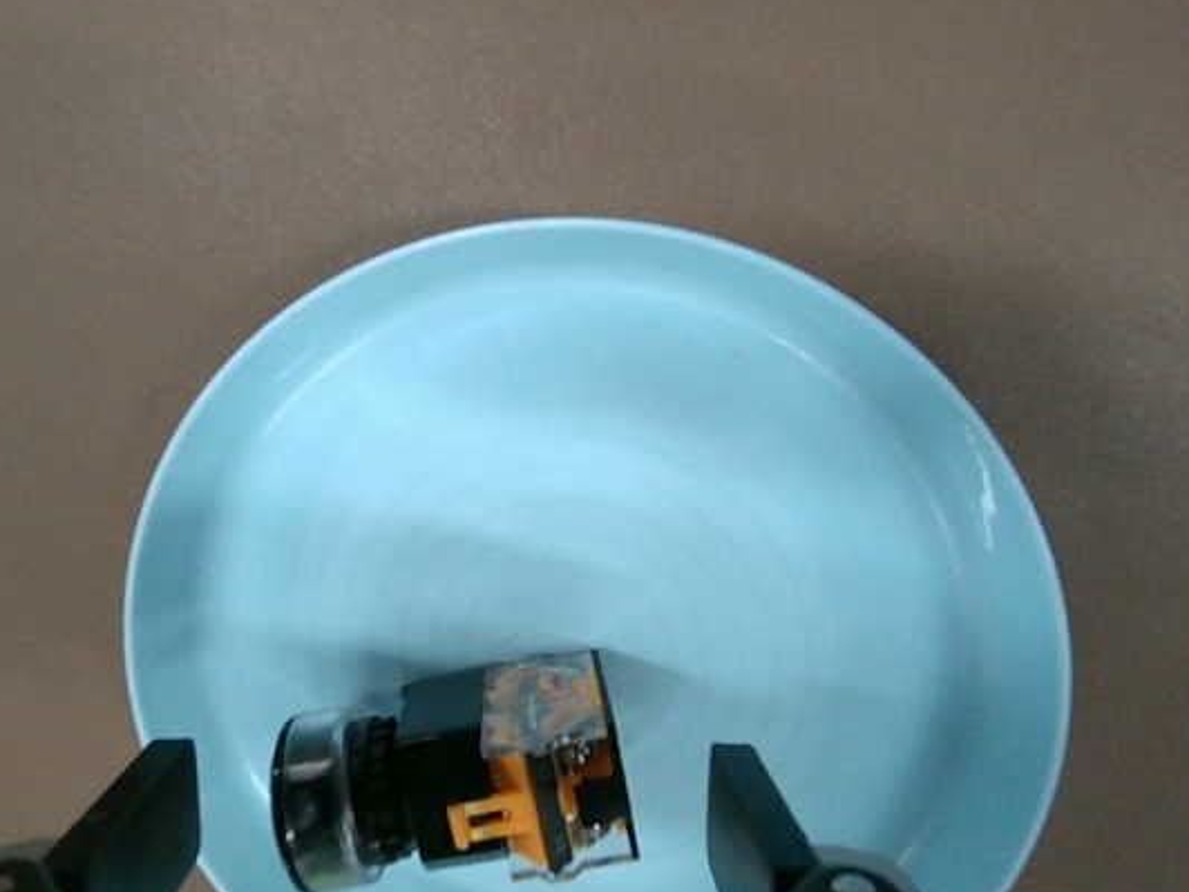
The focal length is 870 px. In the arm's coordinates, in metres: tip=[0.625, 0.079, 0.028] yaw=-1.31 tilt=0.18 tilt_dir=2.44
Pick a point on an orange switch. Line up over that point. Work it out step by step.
Orange switch: at (503, 774)
Where the gripper would land: (453, 790)
Offset right in the picture ≈ 0.010 m
Offset up in the picture ≈ 0.008 m
Picture right, in the arm's axes = (cos(yaw), sin(yaw)) = (cos(-1.31), sin(-1.31)) = (0.258, -0.966)
Picture up, in the arm's axes = (-sin(yaw), cos(yaw)) = (0.966, 0.258)
Move = offset right * picture right + offset up * picture up = 0.010 * (0.258, -0.966) + 0.008 * (0.966, 0.258) = (0.010, -0.008) m
Target = tip + move = (0.625, 0.079) + (0.010, -0.008) = (0.635, 0.071) m
Length of the move = sqrt(0.010^2 + (-0.008)^2) = 0.013 m
Already lined up (within 0.02 m)? 0.013 < 0.02, so yes
